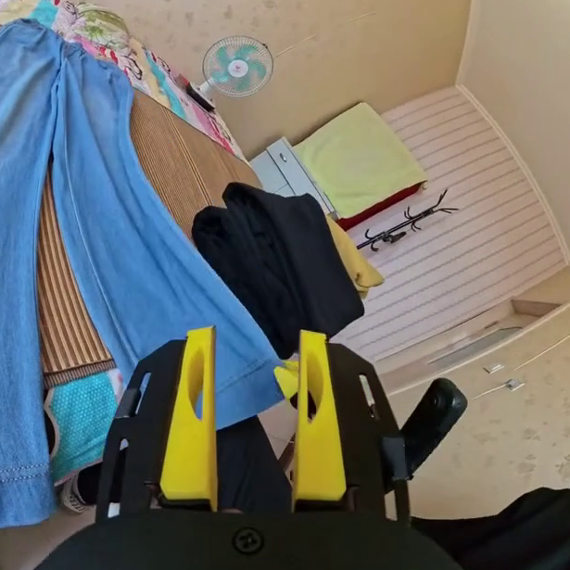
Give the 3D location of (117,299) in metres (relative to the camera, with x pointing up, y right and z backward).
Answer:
(-0.010, -0.181, -0.250)

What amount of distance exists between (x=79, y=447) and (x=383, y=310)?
239.6cm

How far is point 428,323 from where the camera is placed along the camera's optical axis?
7.059ft

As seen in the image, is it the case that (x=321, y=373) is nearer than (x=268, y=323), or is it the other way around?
(x=321, y=373)

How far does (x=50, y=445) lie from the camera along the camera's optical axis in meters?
0.123

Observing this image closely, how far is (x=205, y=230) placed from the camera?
1.560 feet

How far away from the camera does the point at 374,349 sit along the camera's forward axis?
236.2cm

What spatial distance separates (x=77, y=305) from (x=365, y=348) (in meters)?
2.439

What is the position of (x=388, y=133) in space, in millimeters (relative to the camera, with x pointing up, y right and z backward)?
(1260, 848, -1919)

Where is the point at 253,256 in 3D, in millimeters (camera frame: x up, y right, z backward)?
(51, -55, -466)

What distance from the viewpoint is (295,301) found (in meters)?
0.474

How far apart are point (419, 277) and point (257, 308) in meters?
2.081

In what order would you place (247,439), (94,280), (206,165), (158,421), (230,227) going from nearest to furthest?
(158,421) < (94,280) < (247,439) < (230,227) < (206,165)

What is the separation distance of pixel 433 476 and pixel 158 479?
1092 mm

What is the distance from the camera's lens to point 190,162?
2.098 feet

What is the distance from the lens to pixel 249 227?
47.7 cm

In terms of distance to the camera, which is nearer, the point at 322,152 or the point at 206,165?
the point at 206,165

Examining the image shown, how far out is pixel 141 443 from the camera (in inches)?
2.38

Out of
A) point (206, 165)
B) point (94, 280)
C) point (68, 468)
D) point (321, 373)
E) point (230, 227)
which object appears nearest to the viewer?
point (321, 373)

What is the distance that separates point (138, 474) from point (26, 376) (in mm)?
168

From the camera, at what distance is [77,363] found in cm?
18.2

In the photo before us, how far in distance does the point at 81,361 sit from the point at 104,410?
51 millimetres
